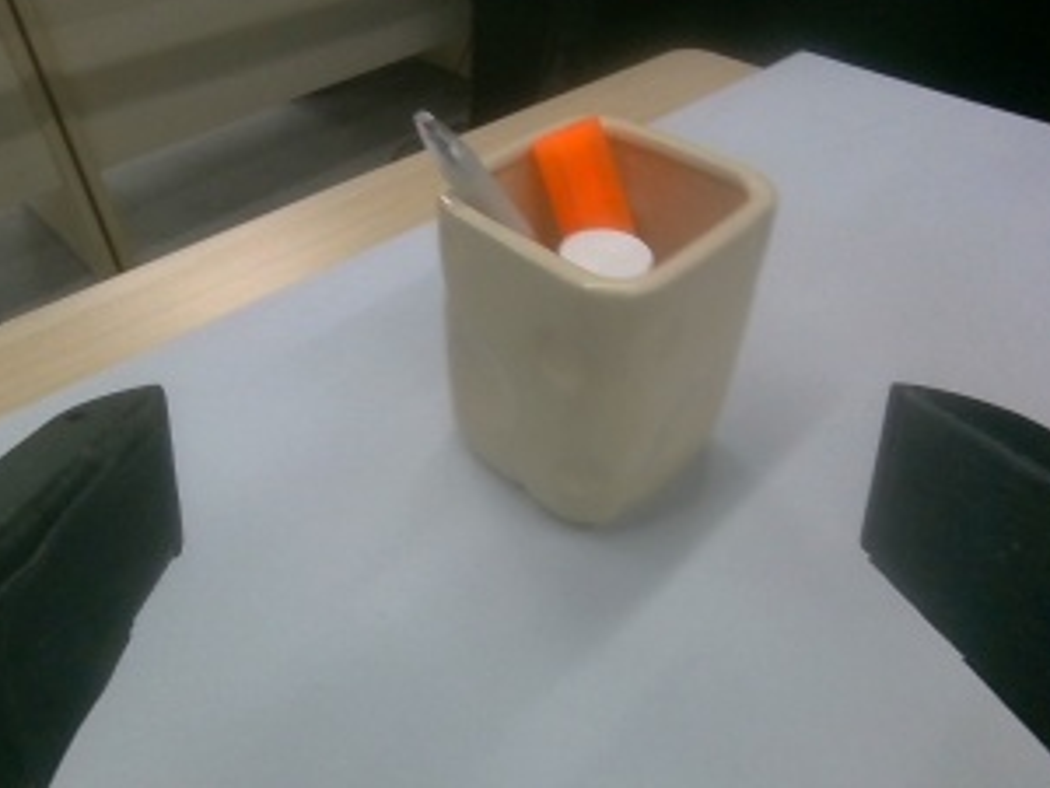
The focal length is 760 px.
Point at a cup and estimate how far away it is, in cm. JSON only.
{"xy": [589, 358], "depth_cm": 20.5}
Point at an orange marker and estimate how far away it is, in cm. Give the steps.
Position in the image: (600, 243)
Edge pixels: (557, 218), (622, 193)
Size in pixels = sqrt((622 - 557)**2 + (218 - 193)**2) = 70 px
Actual size ~ 2.3 cm
Depth = focal length * actual size / size in pixels = 760 * 2.3 / 70 = 25.0 cm
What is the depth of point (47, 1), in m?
1.19
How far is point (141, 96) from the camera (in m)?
1.37
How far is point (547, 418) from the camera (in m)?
0.23
